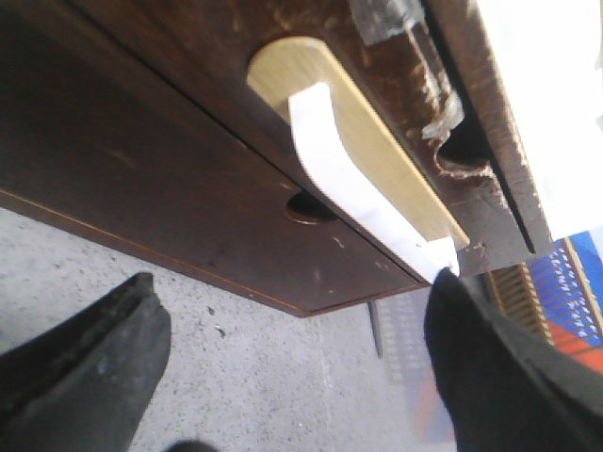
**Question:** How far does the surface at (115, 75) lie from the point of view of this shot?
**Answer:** 147 mm

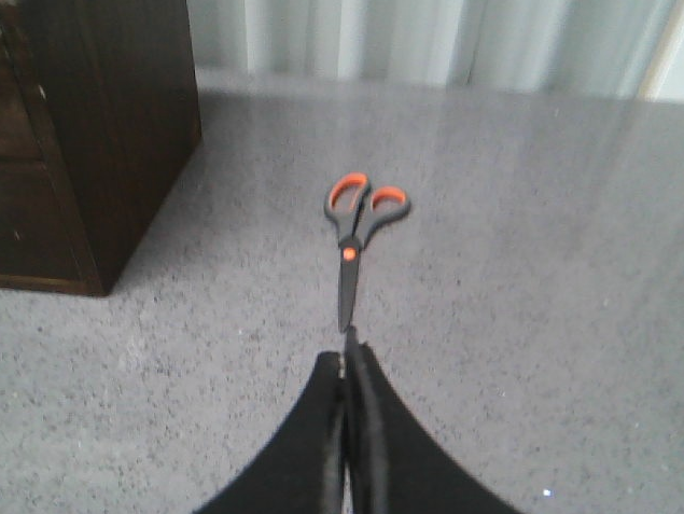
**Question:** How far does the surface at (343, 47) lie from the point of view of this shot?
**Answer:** 713 mm

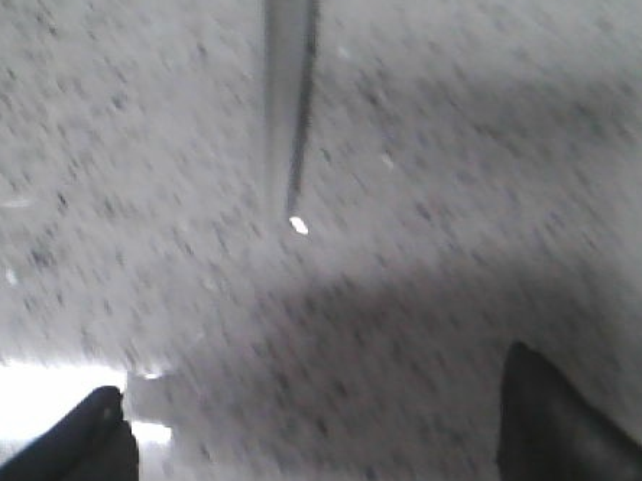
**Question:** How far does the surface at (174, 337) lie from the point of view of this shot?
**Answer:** 193 mm

